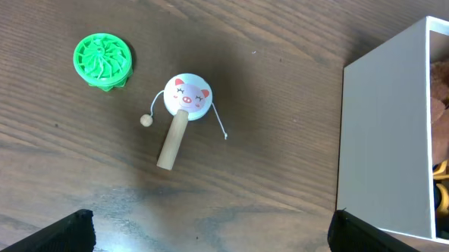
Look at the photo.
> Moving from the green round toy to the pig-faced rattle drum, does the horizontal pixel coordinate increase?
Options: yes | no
yes
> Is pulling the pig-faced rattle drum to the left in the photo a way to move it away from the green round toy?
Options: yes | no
no
